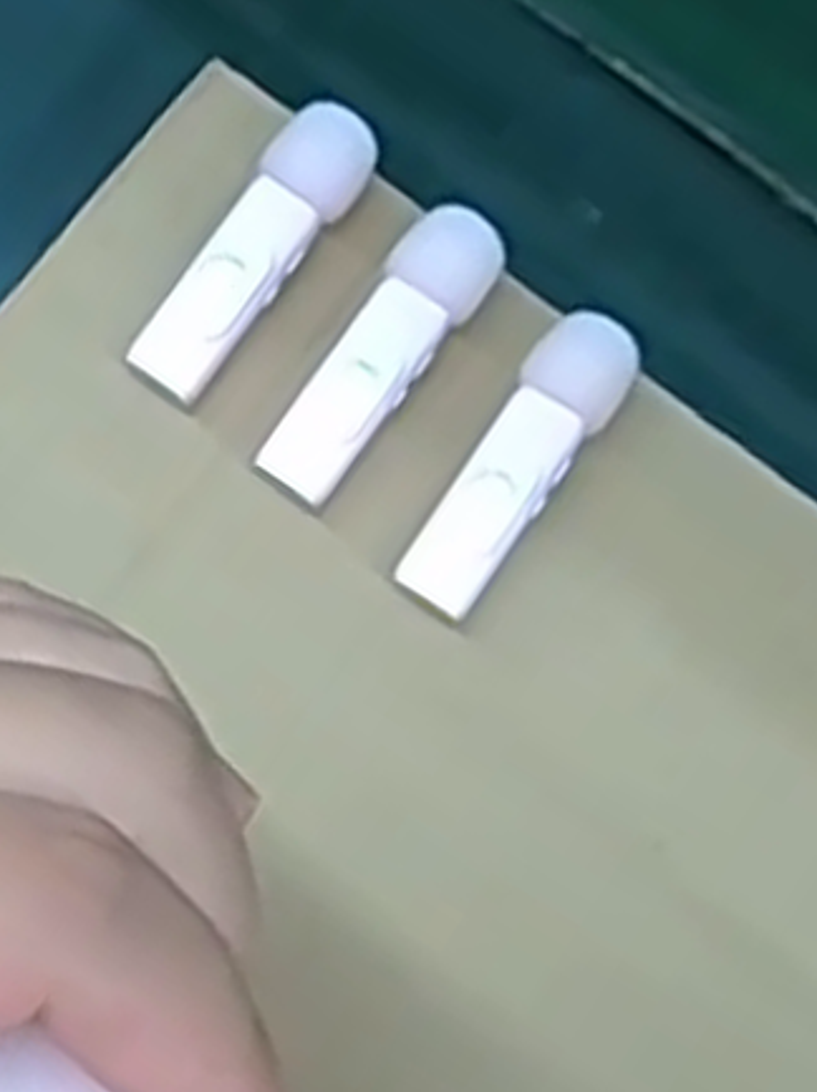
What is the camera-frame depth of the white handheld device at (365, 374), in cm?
37.2
